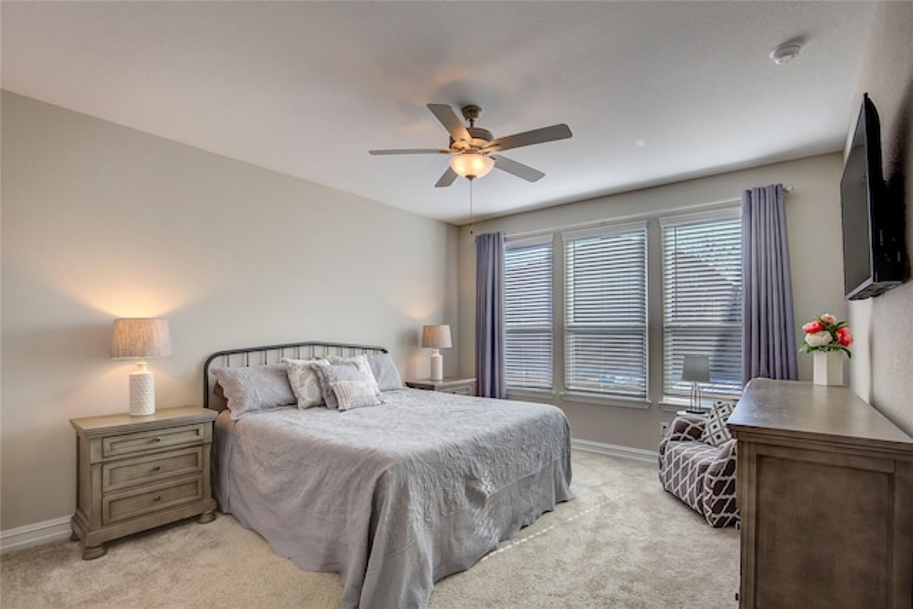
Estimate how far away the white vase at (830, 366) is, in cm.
292.6
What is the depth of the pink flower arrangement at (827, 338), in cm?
285.9
